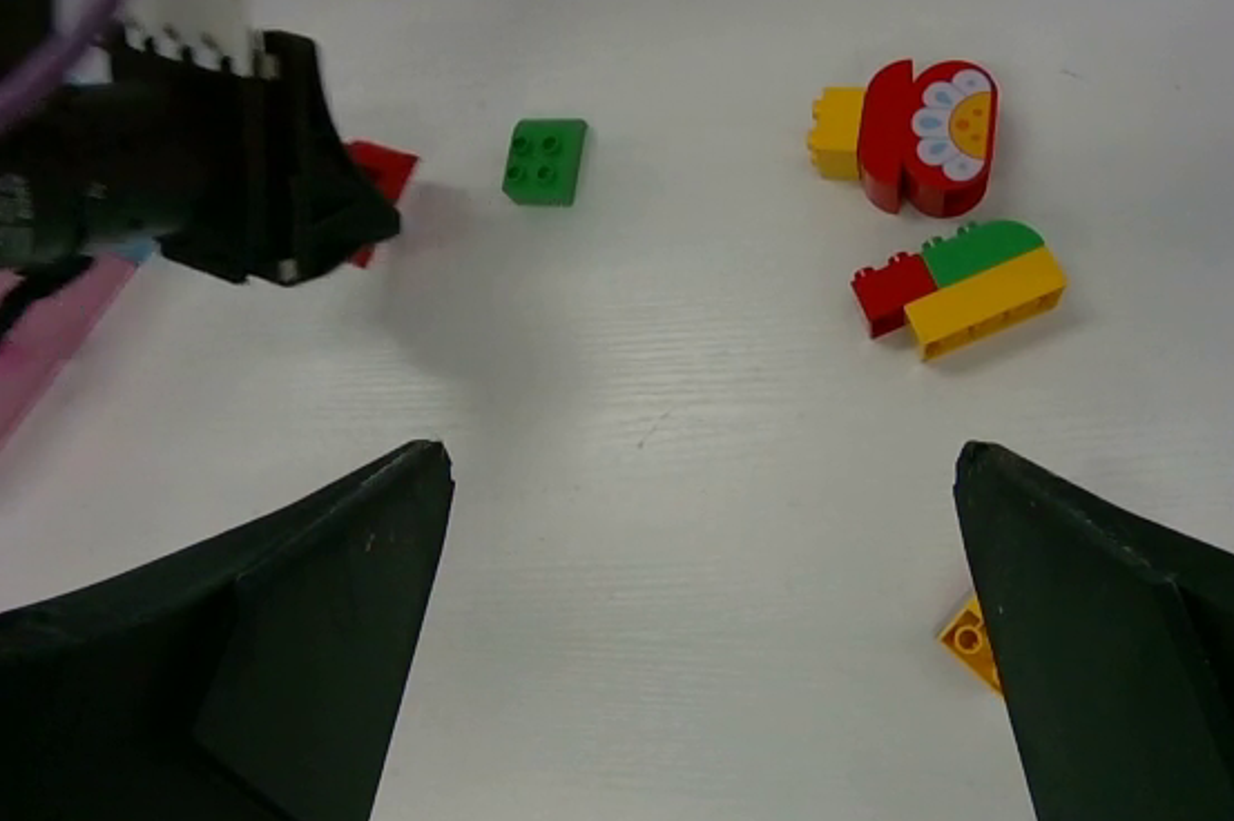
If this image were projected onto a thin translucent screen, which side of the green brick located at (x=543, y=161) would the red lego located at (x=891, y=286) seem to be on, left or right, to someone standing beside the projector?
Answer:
right
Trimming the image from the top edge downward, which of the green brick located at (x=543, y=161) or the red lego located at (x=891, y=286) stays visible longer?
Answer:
the red lego
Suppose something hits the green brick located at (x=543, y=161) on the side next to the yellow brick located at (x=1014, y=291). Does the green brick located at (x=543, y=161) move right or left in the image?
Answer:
left
